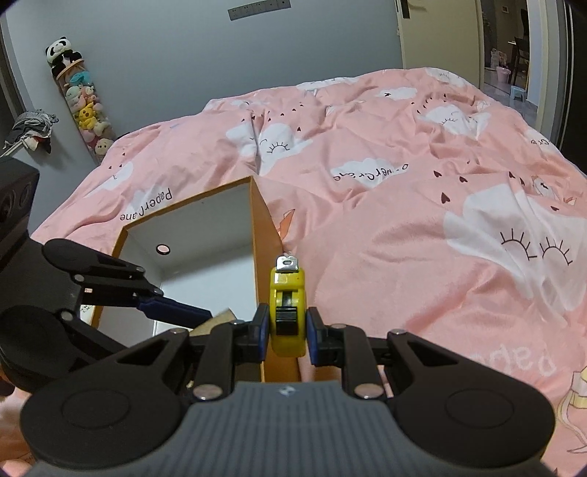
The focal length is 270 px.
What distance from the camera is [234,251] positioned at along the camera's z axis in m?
0.43

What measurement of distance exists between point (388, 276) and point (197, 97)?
6.838 ft

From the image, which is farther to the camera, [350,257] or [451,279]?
[350,257]

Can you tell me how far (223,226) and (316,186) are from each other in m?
0.19

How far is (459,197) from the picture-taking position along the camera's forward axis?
254 mm

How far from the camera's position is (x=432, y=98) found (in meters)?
0.67

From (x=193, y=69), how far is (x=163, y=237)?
185.5 centimetres

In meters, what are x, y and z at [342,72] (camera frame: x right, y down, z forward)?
(0.396, -1.288, 1.708)

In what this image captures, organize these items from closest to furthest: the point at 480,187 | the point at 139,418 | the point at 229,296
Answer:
the point at 139,418 → the point at 480,187 → the point at 229,296

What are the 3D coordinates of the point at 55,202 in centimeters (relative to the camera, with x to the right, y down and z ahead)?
(-166.2, -31.5, 141.5)

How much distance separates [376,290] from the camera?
0.23 meters

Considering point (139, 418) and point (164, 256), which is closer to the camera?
point (139, 418)

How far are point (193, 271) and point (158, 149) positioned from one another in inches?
16.23

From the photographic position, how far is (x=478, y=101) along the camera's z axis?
69.2 centimetres

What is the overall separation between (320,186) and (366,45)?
1801 mm

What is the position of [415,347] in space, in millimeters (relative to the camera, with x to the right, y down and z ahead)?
(42, 34, 81)

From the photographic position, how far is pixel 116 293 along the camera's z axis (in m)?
0.16

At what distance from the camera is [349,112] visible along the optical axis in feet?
2.35

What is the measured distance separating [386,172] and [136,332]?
514 mm

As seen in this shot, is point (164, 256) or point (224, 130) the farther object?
point (224, 130)

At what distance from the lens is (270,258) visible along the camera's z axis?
0.29 meters

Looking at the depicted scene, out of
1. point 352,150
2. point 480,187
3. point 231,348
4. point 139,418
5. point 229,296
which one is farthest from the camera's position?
point 352,150

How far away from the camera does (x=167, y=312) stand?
181mm
